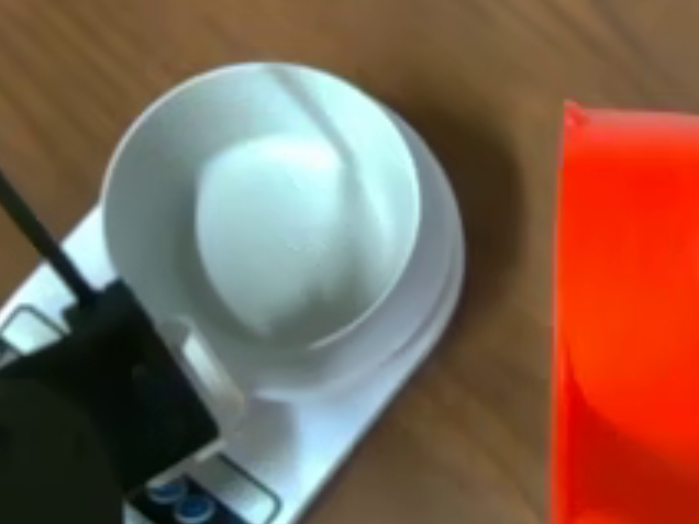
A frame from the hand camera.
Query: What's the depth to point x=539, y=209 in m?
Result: 0.498
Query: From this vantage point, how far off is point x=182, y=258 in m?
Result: 0.457
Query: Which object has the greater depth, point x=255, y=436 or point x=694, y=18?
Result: point x=694, y=18
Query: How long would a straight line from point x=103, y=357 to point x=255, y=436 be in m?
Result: 0.128
